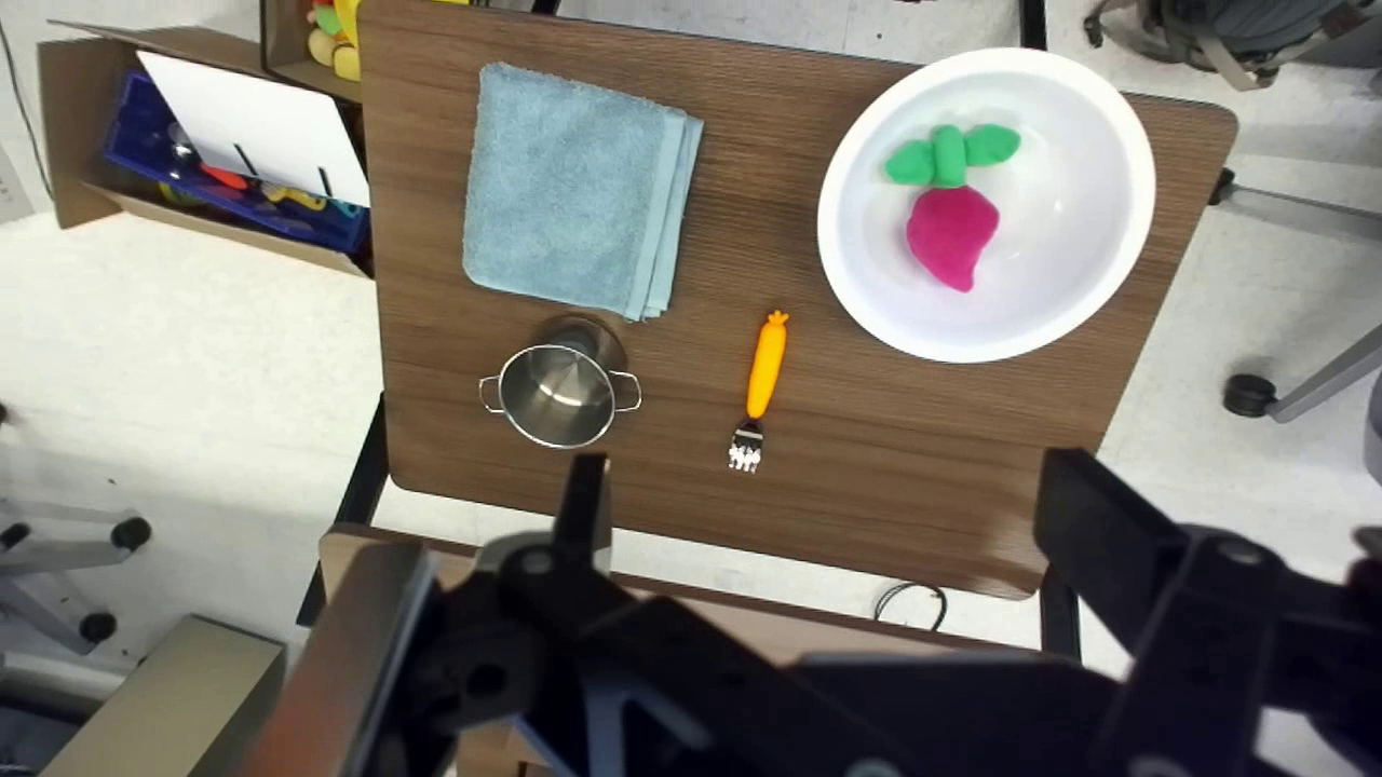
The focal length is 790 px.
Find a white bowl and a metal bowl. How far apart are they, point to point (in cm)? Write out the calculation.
White bowl: at (1080, 258), depth ≈ 53.7 cm
Metal bowl: at (556, 394), depth ≈ 69.1 cm
Gap in the image plane ≈ 39.3 cm
Depth gap = 69.1 − 53.7 = 15.4 cm
Straight-line distance = √(gap in the image plane² + depth gap²) = √(39.3² + 15.4²) = 42.2 cm
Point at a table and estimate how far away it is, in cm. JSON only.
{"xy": [886, 465], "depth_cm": 70.0}
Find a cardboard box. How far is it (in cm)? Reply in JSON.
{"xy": [73, 162], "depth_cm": 112.9}
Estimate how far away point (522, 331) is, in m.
0.68
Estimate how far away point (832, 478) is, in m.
0.72
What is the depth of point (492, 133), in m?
0.57
